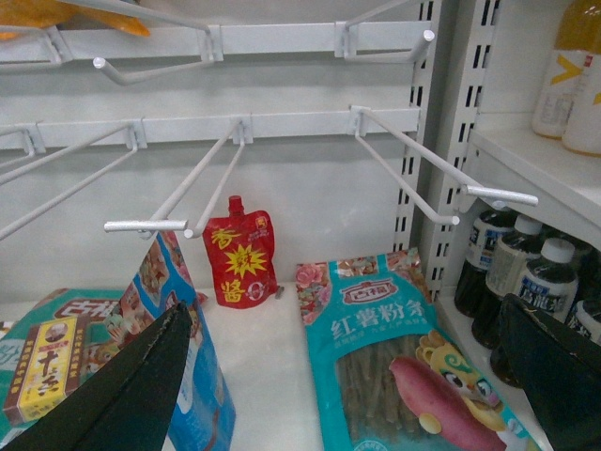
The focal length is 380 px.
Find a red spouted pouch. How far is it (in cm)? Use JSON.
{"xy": [238, 240], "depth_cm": 52.4}
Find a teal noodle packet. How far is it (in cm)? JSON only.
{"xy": [397, 389], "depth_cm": 39.0}
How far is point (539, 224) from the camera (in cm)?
47.0
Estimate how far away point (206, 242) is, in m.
0.512
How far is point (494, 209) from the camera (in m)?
0.549
